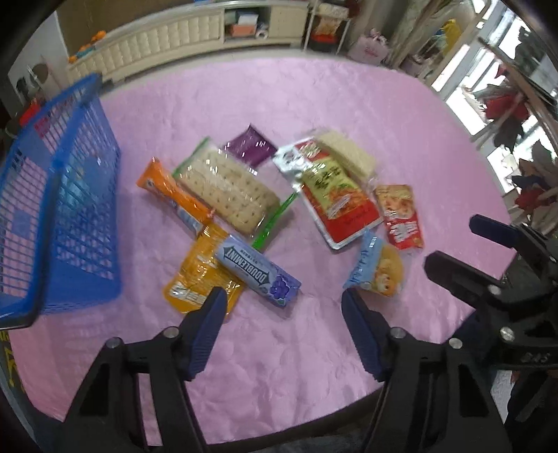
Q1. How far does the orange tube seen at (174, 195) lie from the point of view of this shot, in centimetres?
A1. 17.8 centimetres

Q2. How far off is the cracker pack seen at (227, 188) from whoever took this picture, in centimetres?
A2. 19.8 centimetres

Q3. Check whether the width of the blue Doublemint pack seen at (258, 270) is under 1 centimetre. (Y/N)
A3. N

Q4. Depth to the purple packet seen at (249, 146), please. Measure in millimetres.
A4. 226 millimetres

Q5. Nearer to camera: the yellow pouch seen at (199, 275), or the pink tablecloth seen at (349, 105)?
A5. The yellow pouch

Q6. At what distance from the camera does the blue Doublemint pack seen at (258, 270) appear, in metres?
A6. 0.177 metres

